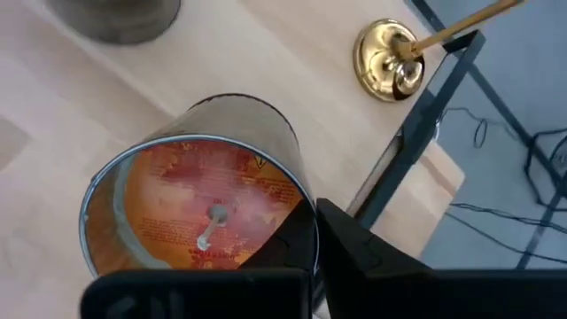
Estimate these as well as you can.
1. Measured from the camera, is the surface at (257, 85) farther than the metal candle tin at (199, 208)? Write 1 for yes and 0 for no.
1
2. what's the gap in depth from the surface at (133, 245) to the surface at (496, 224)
57.1 inches.
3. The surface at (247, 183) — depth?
5.0 inches.
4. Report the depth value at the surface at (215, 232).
5.0 inches.
